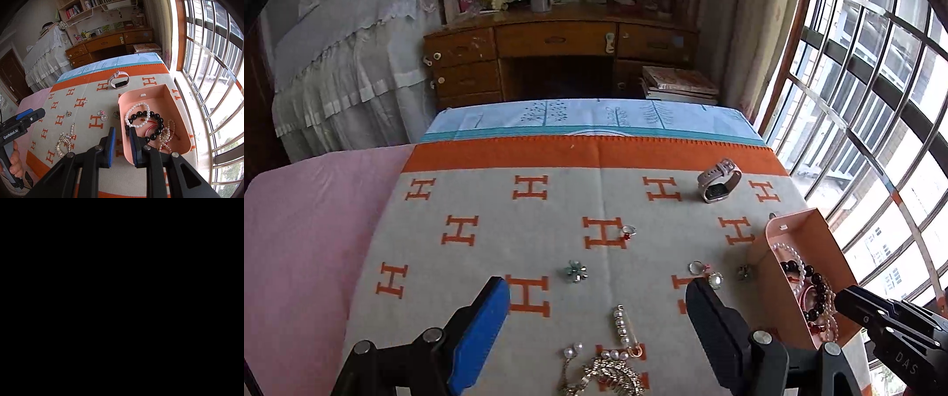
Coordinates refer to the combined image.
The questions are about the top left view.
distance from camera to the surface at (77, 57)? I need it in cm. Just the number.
113.7
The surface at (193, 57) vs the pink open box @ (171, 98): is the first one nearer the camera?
no
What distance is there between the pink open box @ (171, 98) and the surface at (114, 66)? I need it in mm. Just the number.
324
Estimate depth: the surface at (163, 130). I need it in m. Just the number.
0.188
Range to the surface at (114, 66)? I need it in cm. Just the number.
44.1
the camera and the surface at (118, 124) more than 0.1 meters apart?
yes
